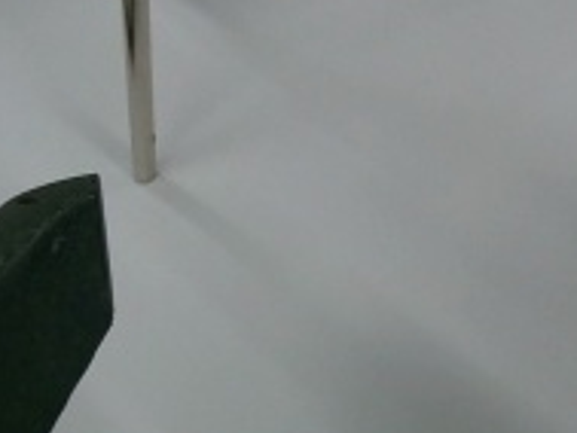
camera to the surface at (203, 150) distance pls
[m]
The depth is 0.18 metres.
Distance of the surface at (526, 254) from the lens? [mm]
Looks like 155 millimetres.
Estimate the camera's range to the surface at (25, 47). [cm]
I'd say 21 centimetres.
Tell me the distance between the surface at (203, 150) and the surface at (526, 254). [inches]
Approximately 3 inches.
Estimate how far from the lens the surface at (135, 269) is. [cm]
Close to 16 centimetres.
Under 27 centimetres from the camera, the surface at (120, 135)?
yep
